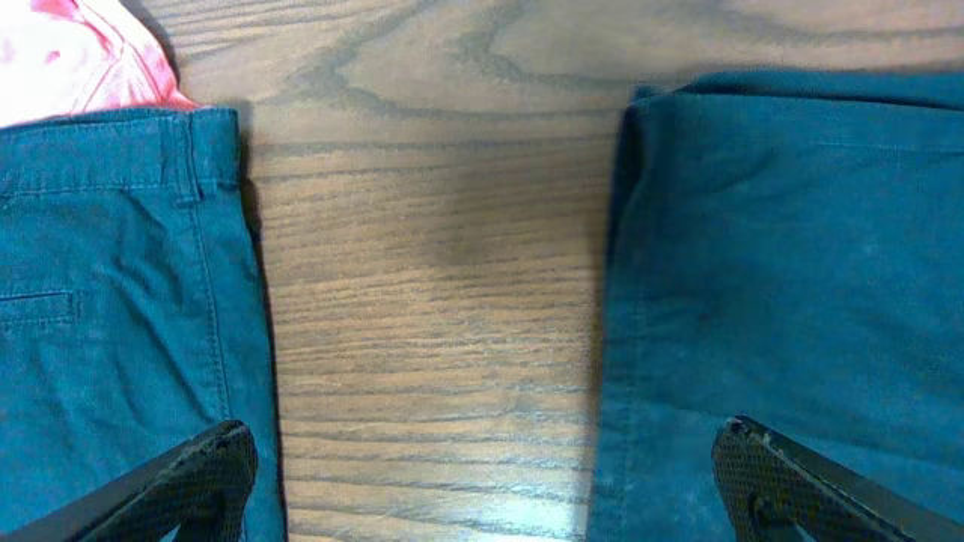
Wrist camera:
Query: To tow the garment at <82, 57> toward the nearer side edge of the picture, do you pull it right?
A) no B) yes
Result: A
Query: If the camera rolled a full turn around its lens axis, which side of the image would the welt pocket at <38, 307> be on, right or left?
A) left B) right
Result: A
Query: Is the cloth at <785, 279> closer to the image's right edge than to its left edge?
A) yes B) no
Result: A
